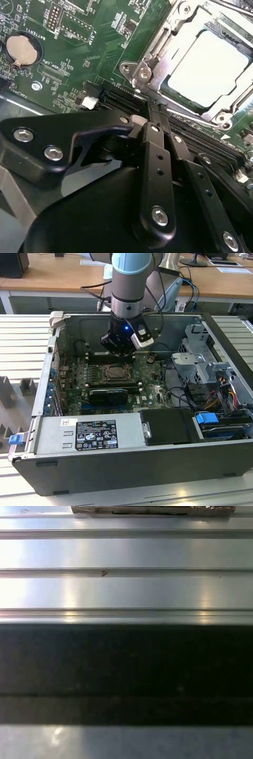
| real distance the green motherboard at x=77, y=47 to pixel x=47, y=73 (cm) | 3.1 |
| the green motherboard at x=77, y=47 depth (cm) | 14.3 |
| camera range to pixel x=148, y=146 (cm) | 9.6 |
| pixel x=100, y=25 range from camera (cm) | 13.3 |
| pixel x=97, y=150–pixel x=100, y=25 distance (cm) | 8.1 |
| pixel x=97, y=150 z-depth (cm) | 10.7 |
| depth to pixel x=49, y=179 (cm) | 6.8 |
